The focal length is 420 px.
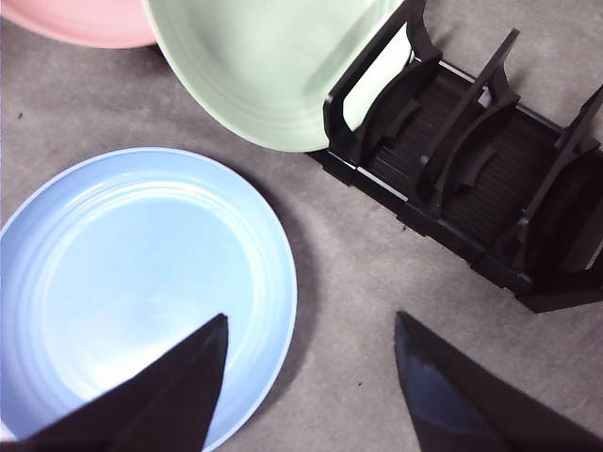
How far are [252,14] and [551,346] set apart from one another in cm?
27.6

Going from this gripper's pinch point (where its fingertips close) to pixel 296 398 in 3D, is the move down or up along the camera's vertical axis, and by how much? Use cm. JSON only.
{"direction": "down", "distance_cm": 7.8}

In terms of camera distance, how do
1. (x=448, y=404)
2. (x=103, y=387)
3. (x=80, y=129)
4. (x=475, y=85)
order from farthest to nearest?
(x=80, y=129), (x=103, y=387), (x=475, y=85), (x=448, y=404)

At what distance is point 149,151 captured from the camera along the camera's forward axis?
28.3 cm

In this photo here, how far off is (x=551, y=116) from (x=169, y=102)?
0.285m

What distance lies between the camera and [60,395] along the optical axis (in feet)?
0.846

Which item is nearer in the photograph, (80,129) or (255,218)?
(255,218)

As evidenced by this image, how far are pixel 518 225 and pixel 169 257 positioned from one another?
213mm

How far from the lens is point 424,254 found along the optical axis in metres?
0.287

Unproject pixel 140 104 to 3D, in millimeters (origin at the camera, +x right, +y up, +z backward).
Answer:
(-128, 92, -326)

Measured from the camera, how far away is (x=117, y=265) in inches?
11.18

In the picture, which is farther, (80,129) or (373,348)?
(80,129)

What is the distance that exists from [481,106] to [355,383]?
202mm

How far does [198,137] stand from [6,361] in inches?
7.40

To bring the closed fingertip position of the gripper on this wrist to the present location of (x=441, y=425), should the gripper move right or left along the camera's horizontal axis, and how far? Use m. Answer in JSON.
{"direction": "right", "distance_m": 0.026}

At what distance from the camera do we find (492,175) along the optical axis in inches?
11.53

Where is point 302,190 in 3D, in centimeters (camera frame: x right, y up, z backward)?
(-0.4, 2.4, -30.3)

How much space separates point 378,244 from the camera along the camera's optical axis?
29.0cm

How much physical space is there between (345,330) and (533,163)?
6.77 inches

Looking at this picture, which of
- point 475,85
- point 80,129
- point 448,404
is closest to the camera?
point 448,404

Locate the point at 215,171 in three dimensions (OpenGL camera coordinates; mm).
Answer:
(-62, 35, -279)

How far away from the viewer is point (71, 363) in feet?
0.870

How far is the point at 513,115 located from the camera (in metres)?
0.299

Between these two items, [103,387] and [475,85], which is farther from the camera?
[103,387]

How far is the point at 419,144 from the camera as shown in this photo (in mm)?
303

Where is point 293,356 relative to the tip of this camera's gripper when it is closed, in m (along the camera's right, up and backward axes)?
(-0.011, -0.054, -0.148)

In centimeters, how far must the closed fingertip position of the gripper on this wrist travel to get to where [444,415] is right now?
4.7
